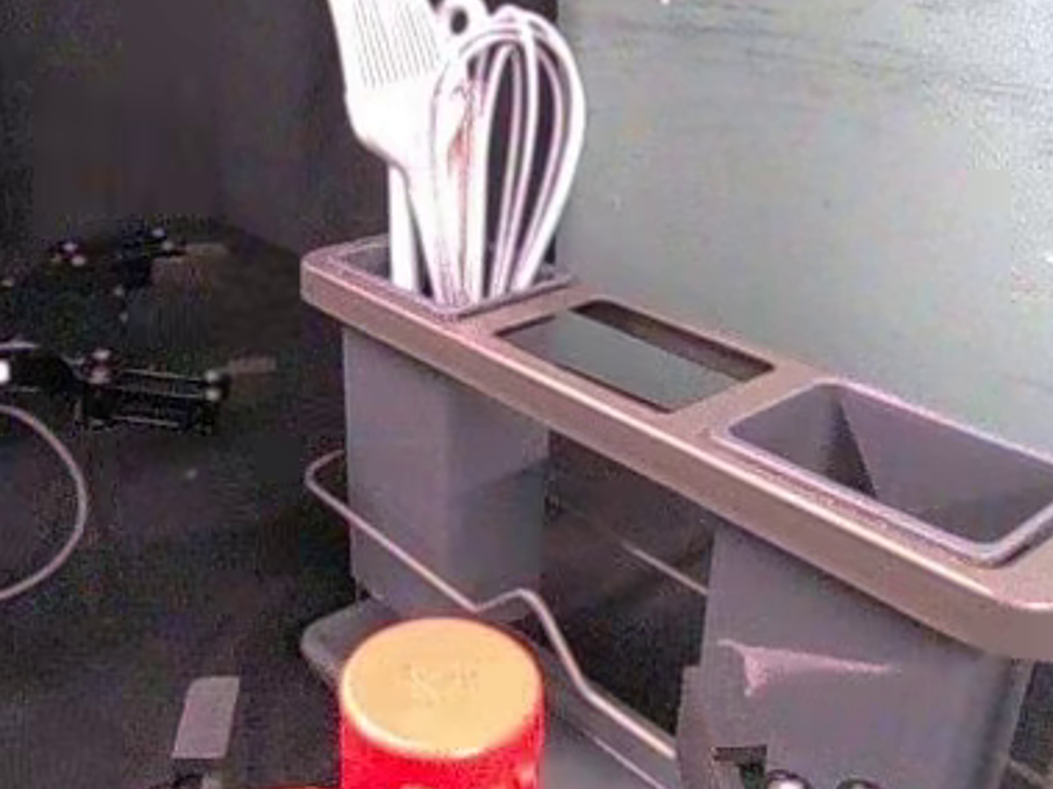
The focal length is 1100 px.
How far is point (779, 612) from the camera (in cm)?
24.1
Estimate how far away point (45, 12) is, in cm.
81.6
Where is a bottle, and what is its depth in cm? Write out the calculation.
Location: (440, 693)
Opposite edges: (341, 784), (536, 786)
Size in the image = sqrt((536 - 341)**2 + (786 - 784)**2) = 195 px
Real size ~ 2.7 cm
Distance = focal length * real size / size in the image = 1100 * 2.7 / 195 = 15.2 cm
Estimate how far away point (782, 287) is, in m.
0.871
